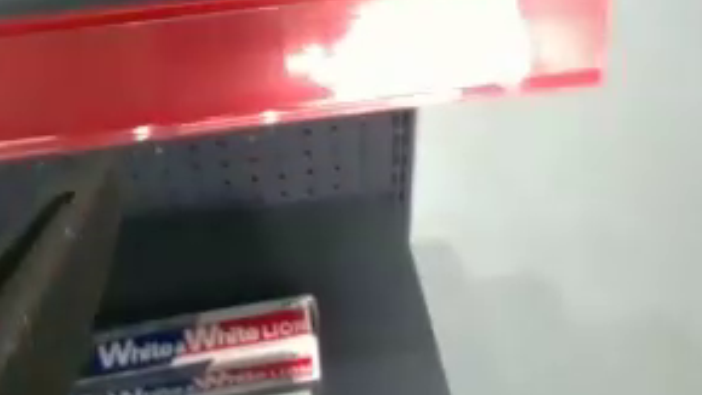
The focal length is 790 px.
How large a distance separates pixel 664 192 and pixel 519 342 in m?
0.442

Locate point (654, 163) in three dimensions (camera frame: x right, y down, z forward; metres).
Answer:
(0.582, -0.065, 1.504)

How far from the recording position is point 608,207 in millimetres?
1440

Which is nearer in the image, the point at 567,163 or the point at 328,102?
the point at 328,102

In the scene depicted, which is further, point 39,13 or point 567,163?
point 567,163

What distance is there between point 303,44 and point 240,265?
0.419 m

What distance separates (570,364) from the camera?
1.238m

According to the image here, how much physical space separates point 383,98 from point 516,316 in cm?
110.0

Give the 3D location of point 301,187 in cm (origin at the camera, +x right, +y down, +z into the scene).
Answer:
(-4.3, -0.8, 68.8)

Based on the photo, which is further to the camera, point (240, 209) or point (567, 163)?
point (567, 163)

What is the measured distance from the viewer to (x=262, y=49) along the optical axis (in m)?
0.243

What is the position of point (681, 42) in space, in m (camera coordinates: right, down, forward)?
(0.727, -0.341, 1.730)

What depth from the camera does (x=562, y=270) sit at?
1355mm

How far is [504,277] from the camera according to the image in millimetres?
1349

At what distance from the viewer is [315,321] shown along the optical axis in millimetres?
586

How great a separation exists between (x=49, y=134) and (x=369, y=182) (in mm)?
464

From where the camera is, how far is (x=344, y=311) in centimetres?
61.3

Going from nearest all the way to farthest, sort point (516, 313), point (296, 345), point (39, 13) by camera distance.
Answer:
point (39, 13) < point (296, 345) < point (516, 313)

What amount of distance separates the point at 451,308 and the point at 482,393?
0.517ft

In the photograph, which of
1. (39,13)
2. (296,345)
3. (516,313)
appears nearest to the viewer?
(39,13)

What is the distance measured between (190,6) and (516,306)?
1.146m

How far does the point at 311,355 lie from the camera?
57.4cm

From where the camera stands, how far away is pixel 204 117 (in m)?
0.249
